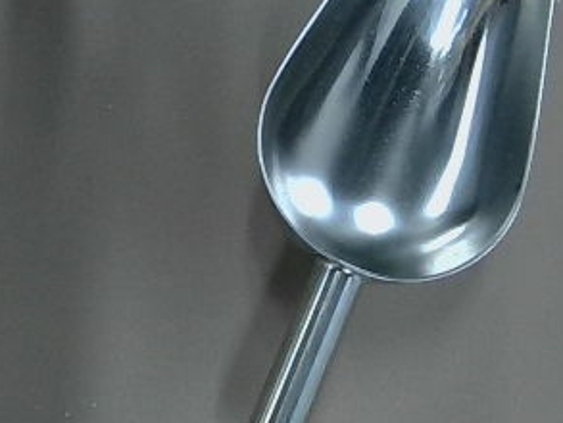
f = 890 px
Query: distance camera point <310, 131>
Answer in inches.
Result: Around 12.8 inches.
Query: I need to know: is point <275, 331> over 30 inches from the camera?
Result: Nope.
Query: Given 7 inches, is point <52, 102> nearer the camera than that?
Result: Nope.
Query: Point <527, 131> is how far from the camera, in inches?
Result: About 13.0 inches.
